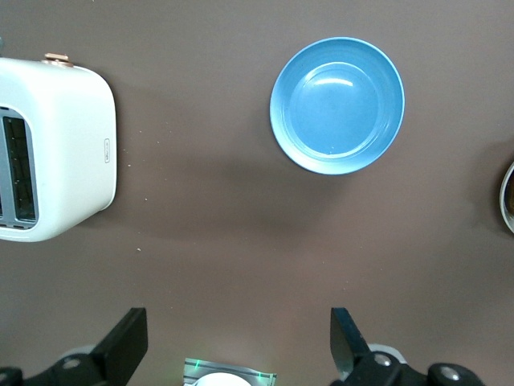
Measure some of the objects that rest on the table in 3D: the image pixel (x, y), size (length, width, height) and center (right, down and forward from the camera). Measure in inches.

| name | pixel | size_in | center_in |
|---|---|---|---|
| blue plate | [336, 106] | [7.6, 7.6, 0.9] | [4.7, -5.1, 18.7] |

